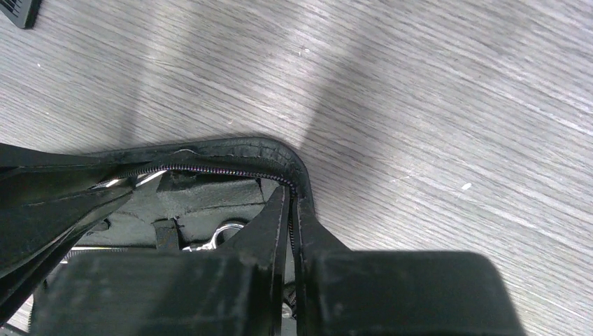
> Estimate the camera's range to the spot at (52,36). (in meters)
approx. 0.147 m
> Range to the spot at (201,268) in meters?
approx. 0.033 m
> How much distance separates the camera from the spot at (149,61) in meters?
approx. 0.142 m
> i need the depth for the spot at (292,72)
(in meters)
approx. 0.131 m
